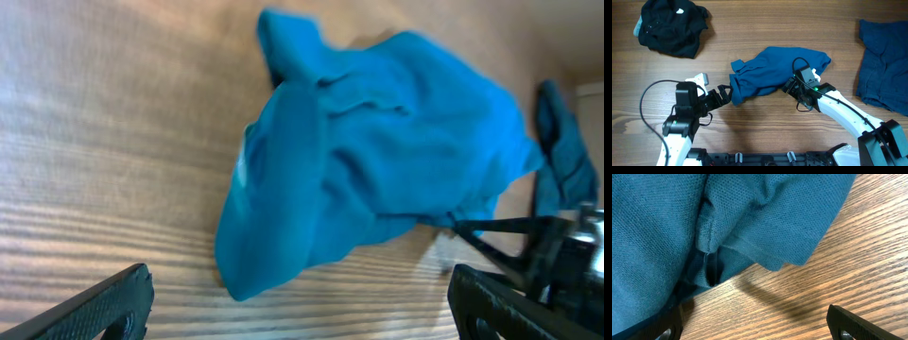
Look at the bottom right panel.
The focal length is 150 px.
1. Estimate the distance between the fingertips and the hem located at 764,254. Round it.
Roughly 4 cm.
